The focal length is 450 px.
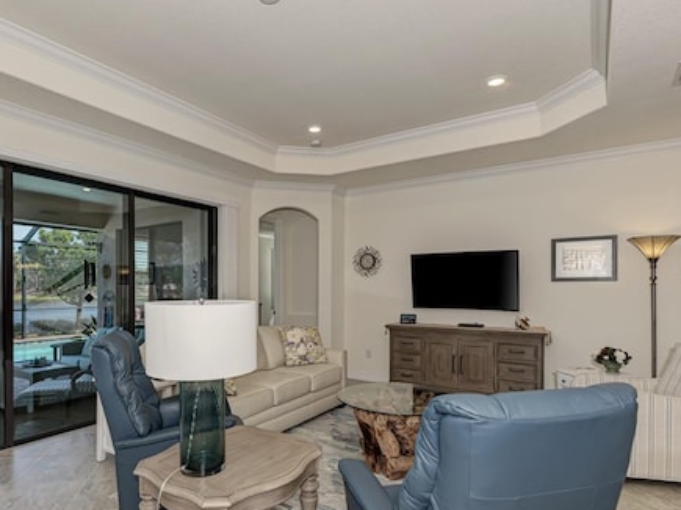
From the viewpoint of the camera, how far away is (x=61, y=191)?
12.8ft

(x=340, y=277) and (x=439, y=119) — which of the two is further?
(x=340, y=277)

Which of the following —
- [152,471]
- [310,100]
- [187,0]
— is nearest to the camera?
[152,471]

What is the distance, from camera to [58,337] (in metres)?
3.89

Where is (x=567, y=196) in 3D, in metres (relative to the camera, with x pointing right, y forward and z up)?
(2.40, 5.19, 0.62)

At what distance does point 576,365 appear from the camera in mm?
5054

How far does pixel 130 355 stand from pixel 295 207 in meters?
3.86

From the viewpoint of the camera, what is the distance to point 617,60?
3.04 metres

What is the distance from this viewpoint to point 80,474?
2859mm

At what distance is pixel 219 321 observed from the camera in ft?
5.14

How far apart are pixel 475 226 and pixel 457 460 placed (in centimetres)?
467

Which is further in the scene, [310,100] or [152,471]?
[310,100]

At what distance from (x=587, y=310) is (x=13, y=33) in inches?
220

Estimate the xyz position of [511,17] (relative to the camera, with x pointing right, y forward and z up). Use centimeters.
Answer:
(101, 296, 144)

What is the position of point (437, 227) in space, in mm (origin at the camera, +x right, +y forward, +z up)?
(1179, 5840, 330)

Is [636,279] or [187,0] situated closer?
[187,0]

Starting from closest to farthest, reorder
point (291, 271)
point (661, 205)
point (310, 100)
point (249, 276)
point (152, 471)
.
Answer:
point (152, 471) < point (310, 100) < point (661, 205) < point (249, 276) < point (291, 271)

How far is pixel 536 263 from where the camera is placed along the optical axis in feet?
17.4

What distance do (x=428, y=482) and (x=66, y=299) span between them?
389cm

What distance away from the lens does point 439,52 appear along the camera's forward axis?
331 centimetres

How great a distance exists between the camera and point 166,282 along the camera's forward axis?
16.2ft

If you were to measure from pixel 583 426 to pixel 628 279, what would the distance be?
4.19 metres

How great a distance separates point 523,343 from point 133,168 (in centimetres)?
434
